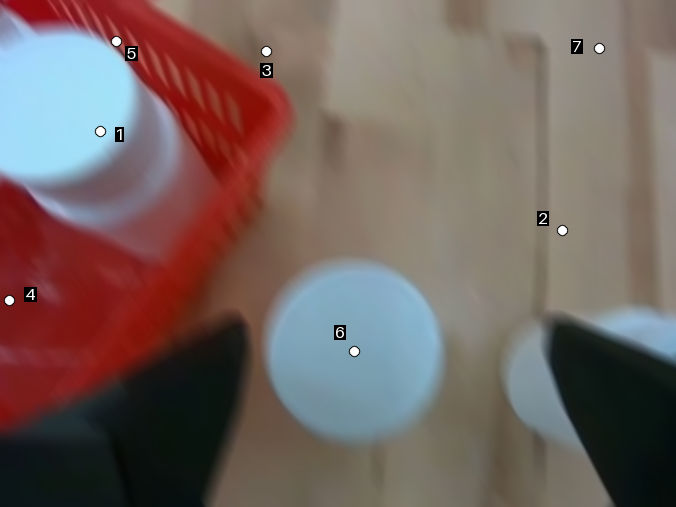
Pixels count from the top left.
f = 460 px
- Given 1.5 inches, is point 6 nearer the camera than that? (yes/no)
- No.
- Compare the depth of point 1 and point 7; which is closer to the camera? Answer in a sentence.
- Of point 1 and point 7, nearest the camera position is point 1.
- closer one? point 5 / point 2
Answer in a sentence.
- Point 5 and point 2 differ in depth, and the closer of them is point 5.
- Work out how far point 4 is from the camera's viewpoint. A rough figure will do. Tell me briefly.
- Looking through the camera, point 4 is about 6 inches away.
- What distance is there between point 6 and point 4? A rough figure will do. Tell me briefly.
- Point 6 and point 4 sit about 5 inches from each other.
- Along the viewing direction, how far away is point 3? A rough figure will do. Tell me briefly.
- The scene depth at point 3 is 7 inches.
